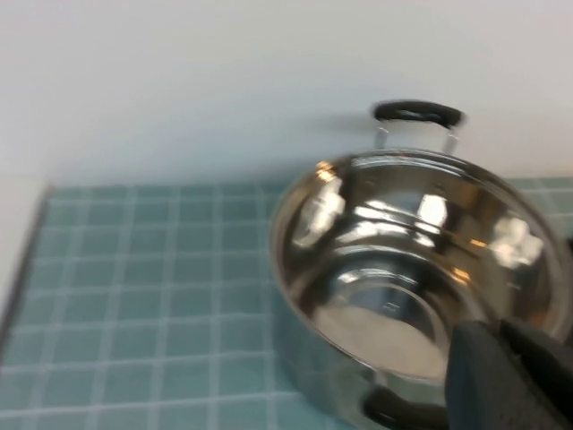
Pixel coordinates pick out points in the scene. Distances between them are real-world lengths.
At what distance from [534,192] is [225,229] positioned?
37.6 cm

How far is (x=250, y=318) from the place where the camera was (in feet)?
1.772

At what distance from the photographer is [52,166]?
0.661 meters

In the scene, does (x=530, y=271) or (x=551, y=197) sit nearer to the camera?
(x=530, y=271)

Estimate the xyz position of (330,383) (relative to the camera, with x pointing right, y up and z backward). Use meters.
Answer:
(0.035, -0.121, -0.405)

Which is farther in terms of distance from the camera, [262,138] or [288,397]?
[262,138]

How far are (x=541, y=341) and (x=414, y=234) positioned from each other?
0.458 m

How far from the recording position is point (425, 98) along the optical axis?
0.586m

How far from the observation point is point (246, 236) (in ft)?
2.025

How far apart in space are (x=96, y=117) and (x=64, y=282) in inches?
7.32

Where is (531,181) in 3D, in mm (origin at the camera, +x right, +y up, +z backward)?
(311, 51, -684)

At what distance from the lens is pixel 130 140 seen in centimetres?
63.3

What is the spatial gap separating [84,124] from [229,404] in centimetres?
35.2

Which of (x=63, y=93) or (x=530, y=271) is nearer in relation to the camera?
(x=530, y=271)

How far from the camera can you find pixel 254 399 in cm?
48.1

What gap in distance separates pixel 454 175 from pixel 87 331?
37.8 centimetres

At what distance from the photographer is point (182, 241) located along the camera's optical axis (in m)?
0.606

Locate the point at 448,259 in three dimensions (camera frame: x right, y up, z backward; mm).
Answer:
(164, -37, -537)

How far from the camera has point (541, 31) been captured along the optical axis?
1.726ft

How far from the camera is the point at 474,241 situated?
51.4 cm

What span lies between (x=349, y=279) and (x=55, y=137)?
14.70 inches
